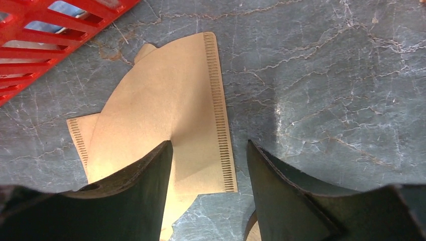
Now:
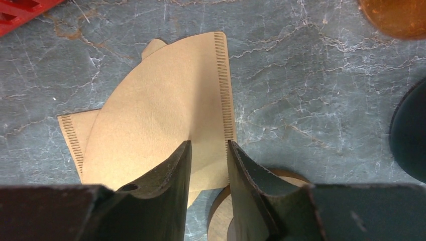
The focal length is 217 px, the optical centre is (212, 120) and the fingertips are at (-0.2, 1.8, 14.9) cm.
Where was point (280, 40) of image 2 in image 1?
[320, 46]
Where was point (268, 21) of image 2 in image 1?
[306, 26]
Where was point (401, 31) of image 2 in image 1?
out of view
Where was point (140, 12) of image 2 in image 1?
[173, 29]
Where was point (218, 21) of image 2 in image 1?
[251, 32]
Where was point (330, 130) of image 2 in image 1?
[384, 143]
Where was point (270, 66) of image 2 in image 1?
[309, 75]
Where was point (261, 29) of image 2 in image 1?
[298, 36]
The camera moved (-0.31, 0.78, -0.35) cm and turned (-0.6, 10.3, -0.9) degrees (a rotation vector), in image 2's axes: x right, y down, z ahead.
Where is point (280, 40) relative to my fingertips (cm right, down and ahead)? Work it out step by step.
In image 1: (320, 46)
Lens distortion: small
With the camera's turn undone = (320, 46) rotated by (0.6, -10.3, 0.9) degrees = (276, 50)
Shift in y = 50 - 40 = 10 px
Pixels from centre = 50 - 120 = -70 px
Depth = (focal length · move down - pixels from centre · move ahead) / shift = (217 · 0.78 - (-70) · (-0.35)) / 10 = (169.26 - 24.5) / 10 = 144.76 / 10 = 14.5 cm
Right of the camera = (x - centre x) · depth / focal length = (280 - 212) · 14.5 / 217 = 4.5 cm
Down from the camera = (y - centre y) · depth / focal length = (40 - 120) · 14.5 / 217 = -5.3 cm
From the fingertips = (right, down, depth) - fingertips = (4.5, -5.3, 14.5) - (-0.2, 1.8, 14.9) = (4.7, -7.1, -0.4) cm
Between the fingers? no
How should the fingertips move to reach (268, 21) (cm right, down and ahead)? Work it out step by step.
In image 1: (306, 26)
Lens distortion: small
With the camera's turn undone = (306, 26) rotated by (0.6, -10.3, 0.9) degrees = (264, 30)
Shift in y = 30 - 21 = 9 px, too small to triangulate
Depth ≈ 14.5 cm
Right of the camera = (x - centre x) · depth / focal length = (268 - 212) · 14.5 / 217 = 3.7 cm
Down from the camera = (y - centre y) · depth / focal length = (21 - 120) · 14.5 / 217 = -6.6 cm
From the fingertips = (right, down, depth) - fingertips = (3.7, -6.6, 14.5) - (-0.2, 1.8, 14.9) = (3.9, -8.4, -0.4) cm
Between the fingers? no
